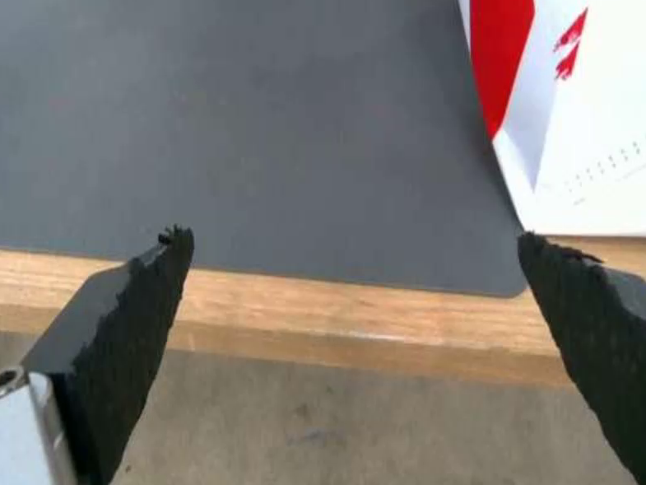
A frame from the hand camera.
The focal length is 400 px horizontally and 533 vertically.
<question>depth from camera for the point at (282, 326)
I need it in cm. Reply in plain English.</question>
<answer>I'd say 18.9 centimeters.</answer>
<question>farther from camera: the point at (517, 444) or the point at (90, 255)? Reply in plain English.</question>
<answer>The point at (517, 444) is more distant.</answer>
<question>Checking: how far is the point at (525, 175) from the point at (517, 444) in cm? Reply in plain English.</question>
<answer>Roughly 73.2 centimeters.</answer>
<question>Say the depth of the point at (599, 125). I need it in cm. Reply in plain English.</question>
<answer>I'd estimate 17.7 centimeters.</answer>
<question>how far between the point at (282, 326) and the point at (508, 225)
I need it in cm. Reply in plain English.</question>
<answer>Around 12.9 centimeters, point to point.</answer>
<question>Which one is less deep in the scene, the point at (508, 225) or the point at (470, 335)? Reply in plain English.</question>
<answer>It's the point at (470, 335).</answer>
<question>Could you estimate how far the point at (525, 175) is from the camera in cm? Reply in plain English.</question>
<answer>I'd estimate 20.2 centimeters.</answer>
